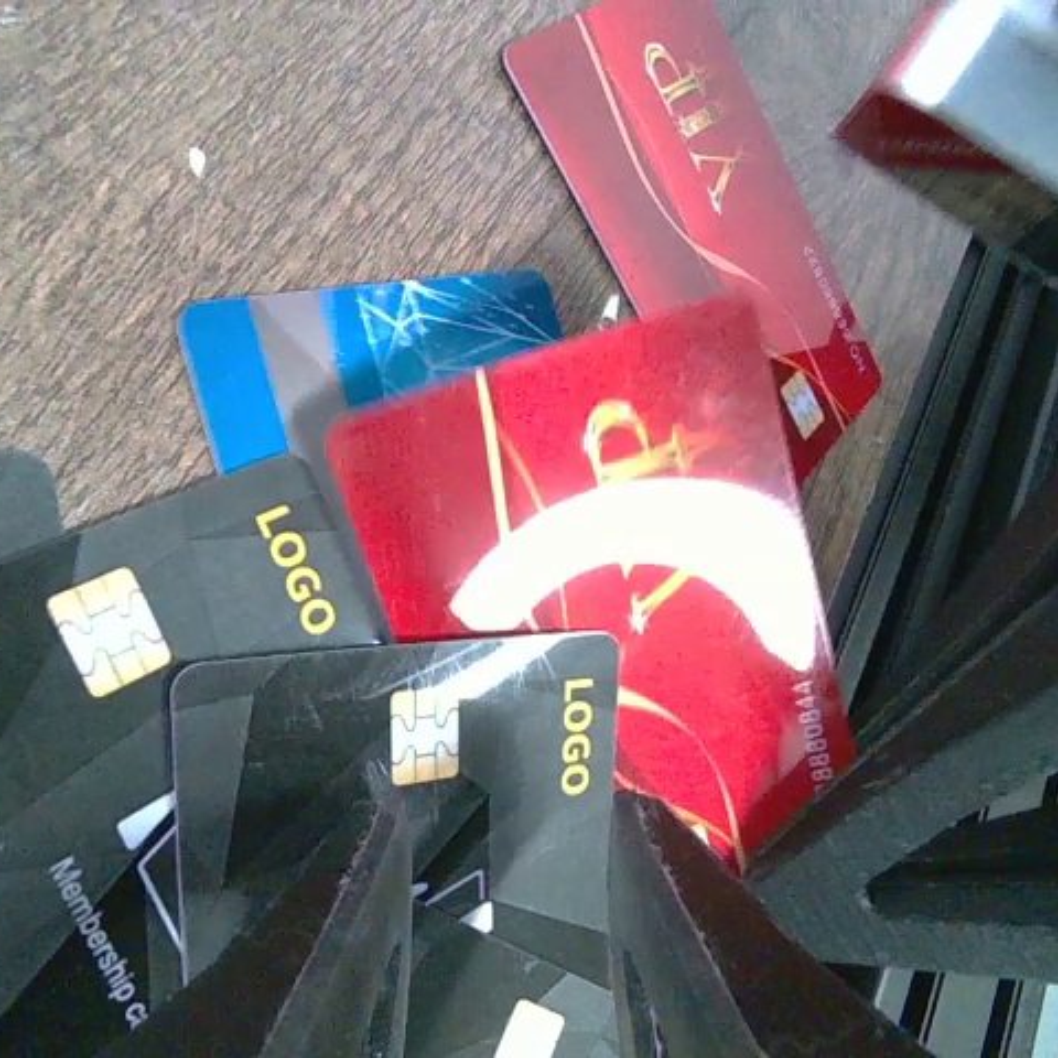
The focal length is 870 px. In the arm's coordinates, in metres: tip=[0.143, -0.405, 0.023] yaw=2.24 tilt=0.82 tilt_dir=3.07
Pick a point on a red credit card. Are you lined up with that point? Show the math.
Red credit card: pixel (635, 89)
Spot straight below the gripper: (459, 836)
Offset right in the image ≈ 0.034 m
Offset up in the image ≈ 0.112 m
Image right, in the arm's axes = (cos(yaw), sin(yaw)) = (cos(2.24), sin(2.24)) = (-0.620, 0.784)
Image up, in the arm's axes = (-sin(yaw), cos(yaw)) = (-0.784, -0.620)
Move = offset right * image right + offset up * image up = 0.034 * (-0.620, 0.784) + 0.112 * (-0.784, -0.620) = (-0.109, -0.043) m
New position = tip + move = (0.143, -0.405) + (-0.109, -0.043) = (0.034, -0.448) m
Length of the move = sqrt((-0.109)^2 + (-0.043)^2) = 0.117 m
Lined up (within 0.02 m)? 0.117 >= 0.02, so no
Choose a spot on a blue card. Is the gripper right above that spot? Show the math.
Blue card: pixel (278, 362)
Spot straight below the gripper: (459, 836)
Offset right in the image ≈ -0.023 m
Offset up in the image ≈ 0.055 m
Image right, in the arm's axes = (cos(yaw), sin(yaw)) = (cos(2.24), sin(2.24)) = (-0.620, 0.784)
Image up, in the arm's axes = (-sin(yaw), cos(yaw)) = (-0.784, -0.620)
Move = offset right * image right + offset up * image up = -0.023 * (-0.620, 0.784) + 0.055 * (-0.784, -0.620) = (-0.029, -0.052) m
New position = tip + move = (0.143, -0.405) + (-0.029, -0.052) = (0.114, -0.457) m
Length of the move = sqrt((-0.029)^2 + (-0.052)^2) = 0.060 m
Lined up (within 0.02 m)? 0.060 >= 0.02, so no
